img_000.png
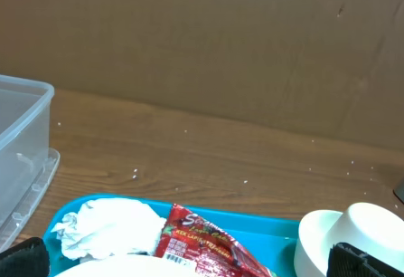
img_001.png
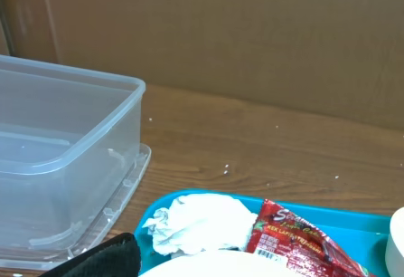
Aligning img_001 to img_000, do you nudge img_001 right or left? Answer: Left
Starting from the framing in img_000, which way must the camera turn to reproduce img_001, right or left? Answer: Left
